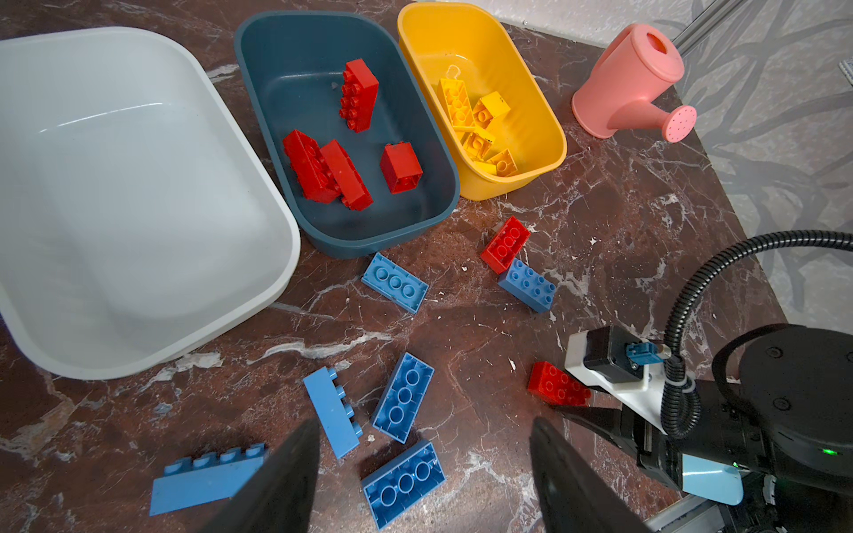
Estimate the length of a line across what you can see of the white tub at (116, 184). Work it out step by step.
True span ≈ 25.4 cm
Edges: (150, 31), (150, 367)
Span in the image = 367 − 31 = 336 px
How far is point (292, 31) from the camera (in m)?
0.312
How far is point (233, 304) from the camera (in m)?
0.260
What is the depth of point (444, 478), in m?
0.253
